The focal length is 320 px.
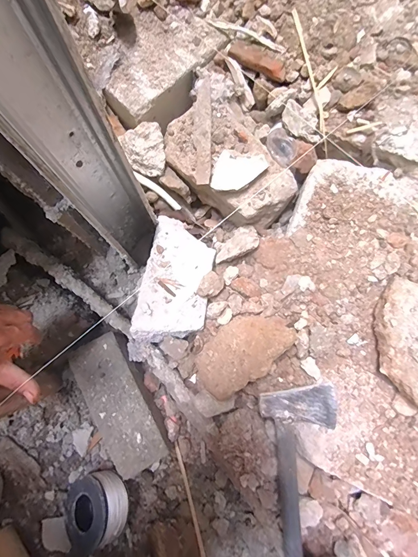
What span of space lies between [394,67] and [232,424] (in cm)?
56.5

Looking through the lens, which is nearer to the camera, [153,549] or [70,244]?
[153,549]

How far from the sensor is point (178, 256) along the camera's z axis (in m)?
0.443

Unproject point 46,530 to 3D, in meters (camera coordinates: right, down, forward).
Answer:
(-0.234, 0.363, 0.460)

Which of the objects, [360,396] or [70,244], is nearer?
[360,396]

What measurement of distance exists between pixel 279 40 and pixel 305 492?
0.632 m

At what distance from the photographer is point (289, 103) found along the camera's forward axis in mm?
457

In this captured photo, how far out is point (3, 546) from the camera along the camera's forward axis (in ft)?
1.393

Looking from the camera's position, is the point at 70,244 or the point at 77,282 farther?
the point at 70,244

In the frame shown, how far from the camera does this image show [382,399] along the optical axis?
39.3 cm

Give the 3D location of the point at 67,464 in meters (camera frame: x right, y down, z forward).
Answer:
(-0.221, 0.290, 0.496)

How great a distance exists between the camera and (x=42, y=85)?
0.772ft

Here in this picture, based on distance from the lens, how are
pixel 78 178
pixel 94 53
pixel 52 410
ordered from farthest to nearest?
pixel 52 410
pixel 94 53
pixel 78 178

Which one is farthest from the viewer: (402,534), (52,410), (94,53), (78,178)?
(52,410)

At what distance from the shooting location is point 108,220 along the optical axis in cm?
43.7

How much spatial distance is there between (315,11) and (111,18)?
305 millimetres

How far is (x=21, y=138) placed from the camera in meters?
0.210

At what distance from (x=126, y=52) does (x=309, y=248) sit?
38.4cm

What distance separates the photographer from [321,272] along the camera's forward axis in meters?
0.423

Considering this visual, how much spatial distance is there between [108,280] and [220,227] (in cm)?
20.4

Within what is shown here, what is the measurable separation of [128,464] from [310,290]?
1.152 ft

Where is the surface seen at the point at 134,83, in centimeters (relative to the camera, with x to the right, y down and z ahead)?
(-10.5, -27.6, 45.0)

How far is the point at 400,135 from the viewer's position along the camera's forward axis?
410 mm
